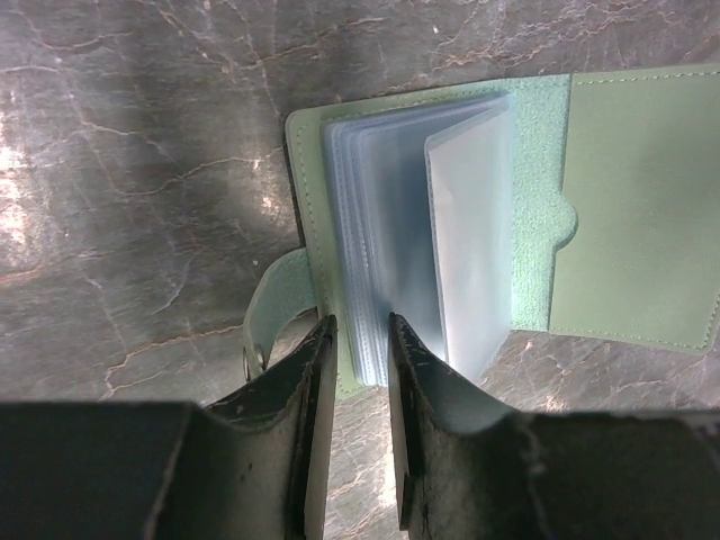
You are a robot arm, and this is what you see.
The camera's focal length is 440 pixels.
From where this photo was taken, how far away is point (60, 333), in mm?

116 millimeters

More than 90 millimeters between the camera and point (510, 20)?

yes

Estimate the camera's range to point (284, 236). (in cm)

13.7 centimeters

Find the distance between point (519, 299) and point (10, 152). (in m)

0.177 meters

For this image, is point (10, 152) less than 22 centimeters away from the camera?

yes

